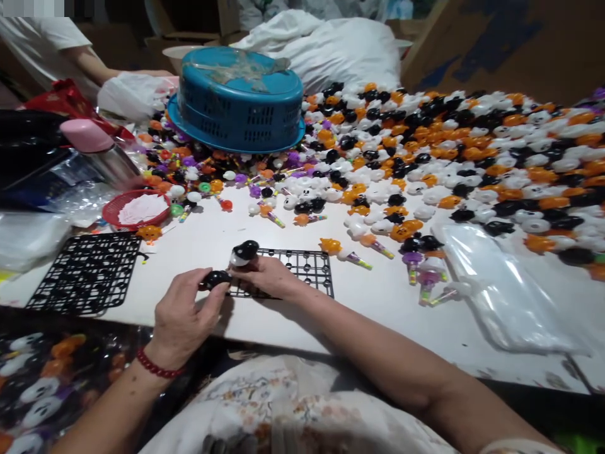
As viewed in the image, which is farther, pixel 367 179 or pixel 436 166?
pixel 436 166

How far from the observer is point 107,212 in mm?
379

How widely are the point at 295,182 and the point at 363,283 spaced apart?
1.163 ft

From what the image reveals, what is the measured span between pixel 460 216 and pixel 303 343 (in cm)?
52.6

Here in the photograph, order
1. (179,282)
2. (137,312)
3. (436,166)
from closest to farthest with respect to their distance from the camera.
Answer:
(179,282)
(137,312)
(436,166)

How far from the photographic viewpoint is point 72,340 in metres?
0.317

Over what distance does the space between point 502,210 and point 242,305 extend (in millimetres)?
687

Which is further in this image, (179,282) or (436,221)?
(436,221)

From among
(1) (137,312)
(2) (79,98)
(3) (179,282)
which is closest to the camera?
(3) (179,282)

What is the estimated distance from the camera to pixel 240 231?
0.440 meters

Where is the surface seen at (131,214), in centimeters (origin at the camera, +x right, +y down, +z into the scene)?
(-39.8, -3.9, 40.3)

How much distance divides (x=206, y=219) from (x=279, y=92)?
410mm

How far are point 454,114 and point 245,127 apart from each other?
642 mm

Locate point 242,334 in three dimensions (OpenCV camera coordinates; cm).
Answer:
(-10.0, 23.5, 31.3)

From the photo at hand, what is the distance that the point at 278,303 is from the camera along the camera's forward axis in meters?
0.352

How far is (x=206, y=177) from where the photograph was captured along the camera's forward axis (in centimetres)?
47.7

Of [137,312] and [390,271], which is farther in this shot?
[390,271]

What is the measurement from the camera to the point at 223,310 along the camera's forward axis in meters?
0.329

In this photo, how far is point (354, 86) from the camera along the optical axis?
0.685m

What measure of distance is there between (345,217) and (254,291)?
1.034 ft

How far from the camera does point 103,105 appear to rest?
483mm

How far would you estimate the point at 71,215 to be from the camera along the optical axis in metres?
0.354

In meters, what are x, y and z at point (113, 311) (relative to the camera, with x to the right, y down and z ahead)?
(-0.328, 0.196, 0.293)
